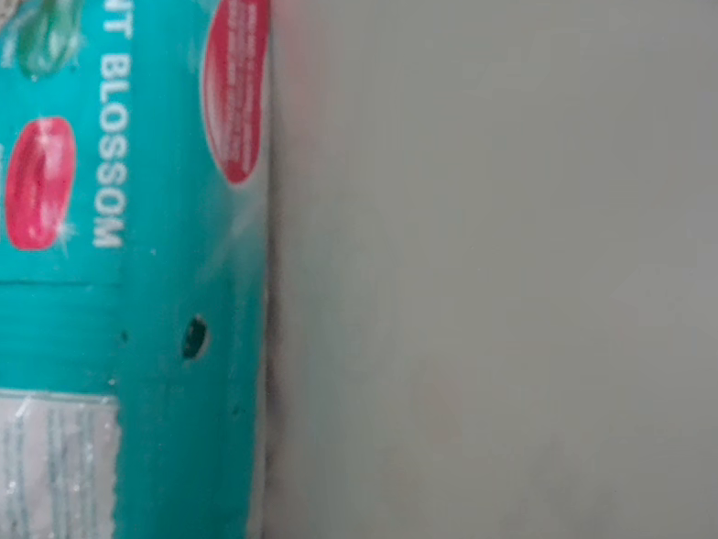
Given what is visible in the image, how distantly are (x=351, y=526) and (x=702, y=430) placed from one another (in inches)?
1.98

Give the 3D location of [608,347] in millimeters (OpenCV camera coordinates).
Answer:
(34, 11, 98)

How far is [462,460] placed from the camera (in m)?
0.100

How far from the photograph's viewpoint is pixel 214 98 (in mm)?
85

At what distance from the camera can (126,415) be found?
73 millimetres

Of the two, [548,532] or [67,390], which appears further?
[548,532]

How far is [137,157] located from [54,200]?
0.040ft

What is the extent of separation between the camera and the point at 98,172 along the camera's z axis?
76 mm

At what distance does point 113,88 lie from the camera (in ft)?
0.256

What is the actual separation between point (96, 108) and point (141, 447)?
41mm

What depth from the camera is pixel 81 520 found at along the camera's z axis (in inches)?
2.83

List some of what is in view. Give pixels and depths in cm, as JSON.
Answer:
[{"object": "teal packet", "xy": [44, 331], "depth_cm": 7.3}, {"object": "paper bag", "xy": [653, 276], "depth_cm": 9.8}]

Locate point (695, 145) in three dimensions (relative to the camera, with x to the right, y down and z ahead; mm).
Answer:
(43, -14, 100)

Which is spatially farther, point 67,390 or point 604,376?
point 604,376

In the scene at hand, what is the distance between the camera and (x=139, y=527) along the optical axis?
7.3 centimetres

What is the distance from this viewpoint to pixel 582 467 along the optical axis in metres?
0.095

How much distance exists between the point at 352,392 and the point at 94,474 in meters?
0.048
